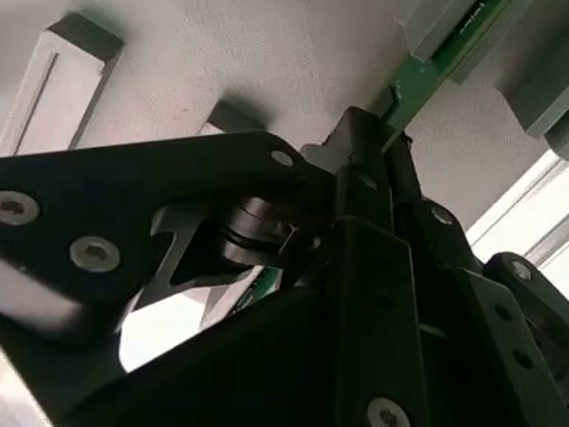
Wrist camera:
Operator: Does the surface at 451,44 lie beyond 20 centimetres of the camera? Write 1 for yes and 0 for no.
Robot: 0
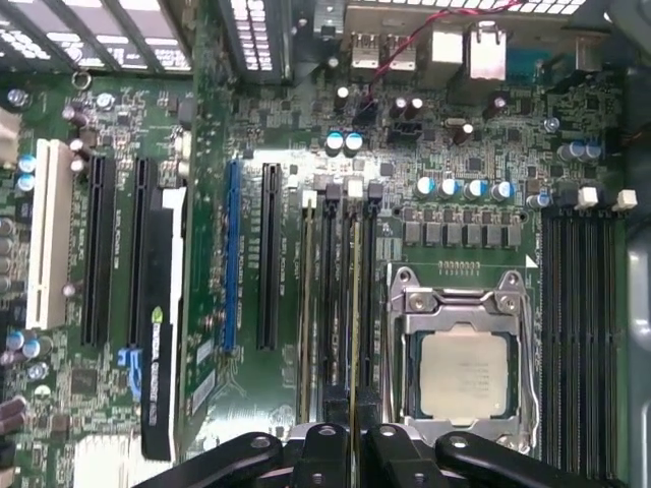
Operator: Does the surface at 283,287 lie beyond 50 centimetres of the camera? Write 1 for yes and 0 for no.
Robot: 0
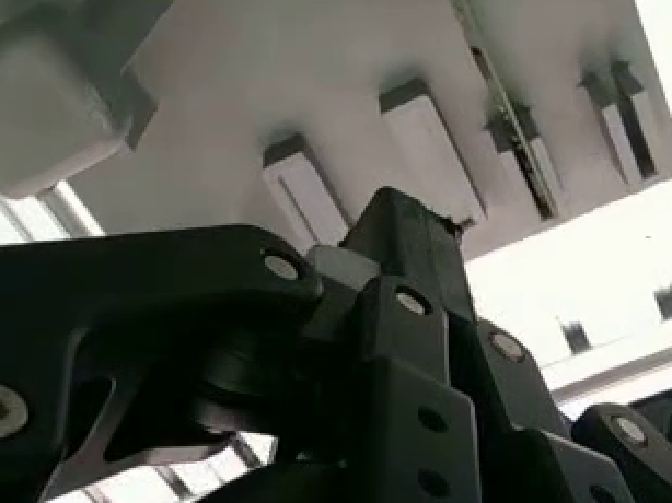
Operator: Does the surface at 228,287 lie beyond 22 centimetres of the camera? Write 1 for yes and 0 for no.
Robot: 0
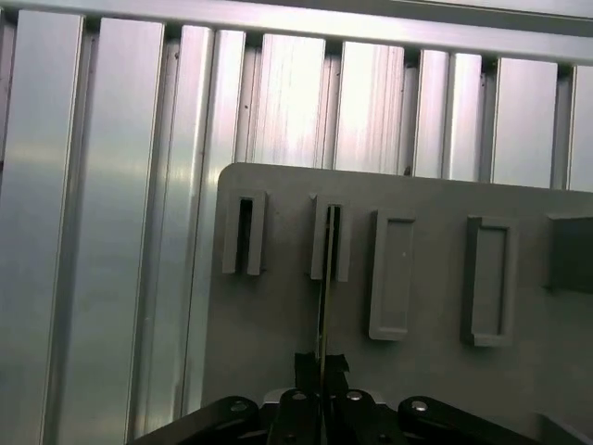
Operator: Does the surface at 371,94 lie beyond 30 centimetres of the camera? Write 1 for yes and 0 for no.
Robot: 0
